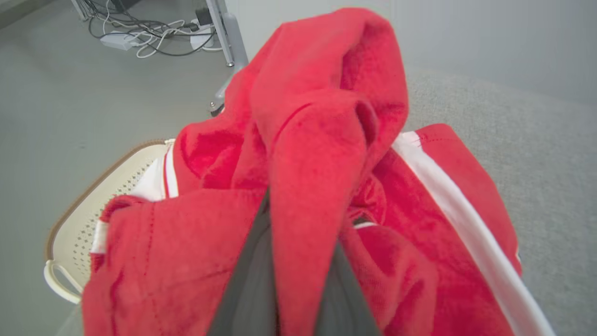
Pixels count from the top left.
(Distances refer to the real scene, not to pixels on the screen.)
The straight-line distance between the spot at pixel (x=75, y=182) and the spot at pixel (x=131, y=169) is 408 mm.
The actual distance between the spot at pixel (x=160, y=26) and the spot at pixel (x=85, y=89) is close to 464 mm.
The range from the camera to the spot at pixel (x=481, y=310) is 92 mm.
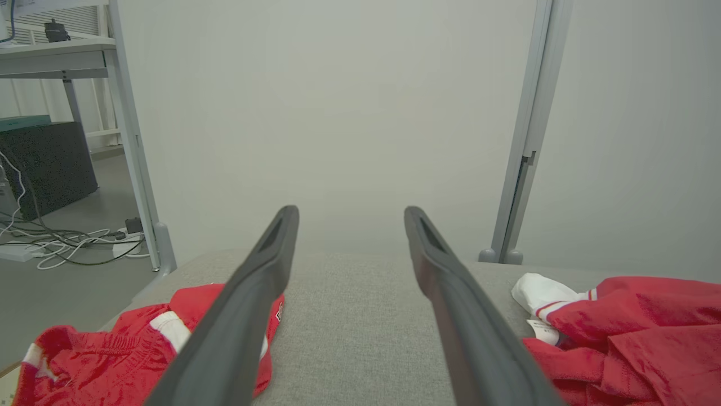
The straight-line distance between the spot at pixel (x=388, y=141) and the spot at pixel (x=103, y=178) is 2375 mm.
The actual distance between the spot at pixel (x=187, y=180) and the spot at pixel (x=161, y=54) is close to 324 mm.
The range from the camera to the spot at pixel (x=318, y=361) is 265 mm.
